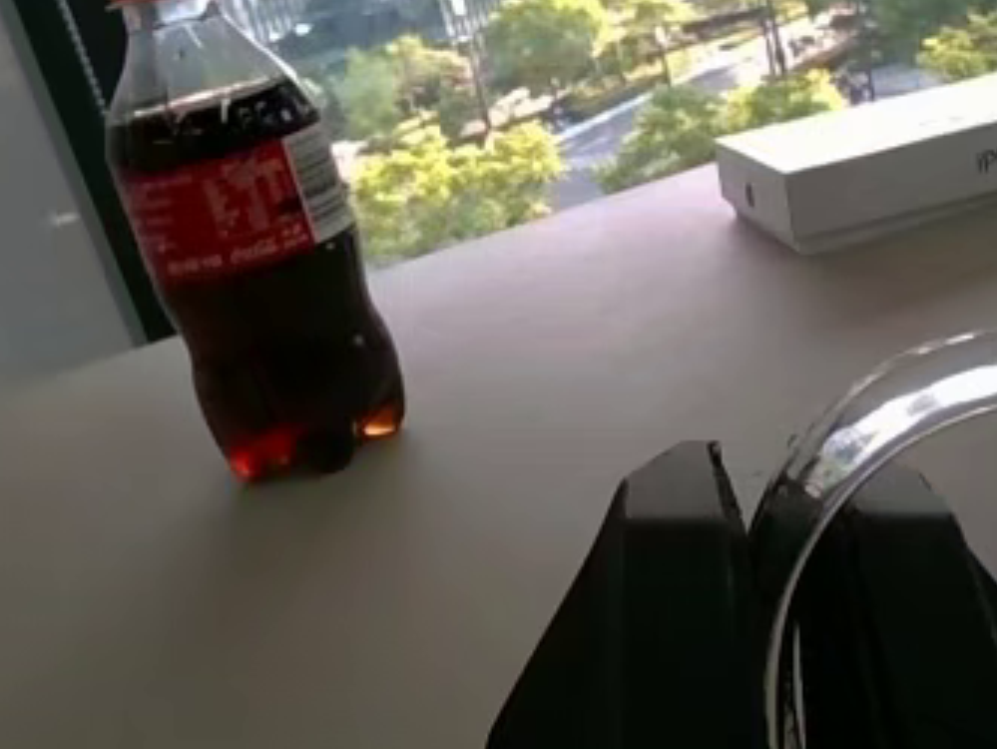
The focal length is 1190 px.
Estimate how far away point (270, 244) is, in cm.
31.6
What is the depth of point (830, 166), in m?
0.427
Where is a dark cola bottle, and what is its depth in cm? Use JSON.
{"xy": [249, 229], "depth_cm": 31.3}
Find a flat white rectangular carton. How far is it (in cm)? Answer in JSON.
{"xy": [968, 154], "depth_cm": 43.7}
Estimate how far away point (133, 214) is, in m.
0.316
